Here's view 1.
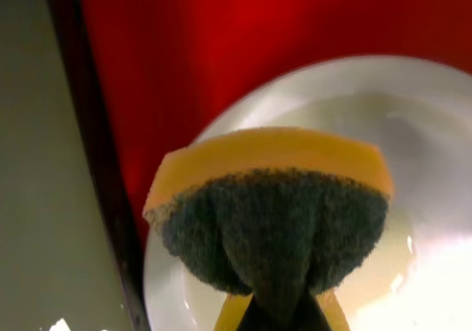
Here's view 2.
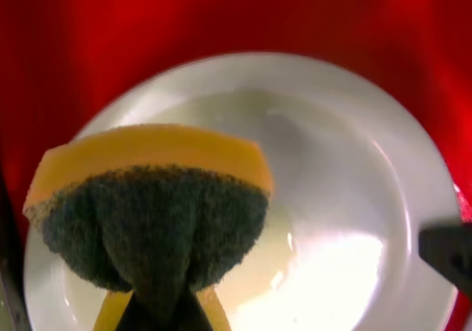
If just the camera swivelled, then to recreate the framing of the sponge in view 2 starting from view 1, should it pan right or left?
right
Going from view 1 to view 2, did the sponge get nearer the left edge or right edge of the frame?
left edge
